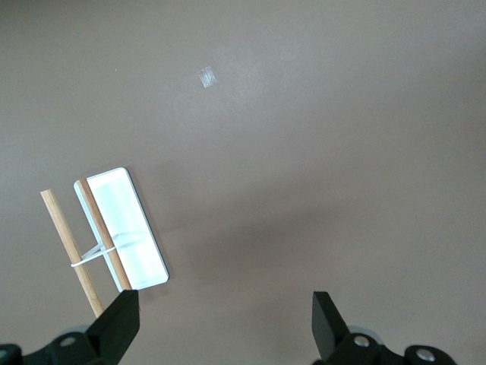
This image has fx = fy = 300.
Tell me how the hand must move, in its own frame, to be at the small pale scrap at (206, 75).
Left 2.2 in, up 8.7 in, forward 14.3 in
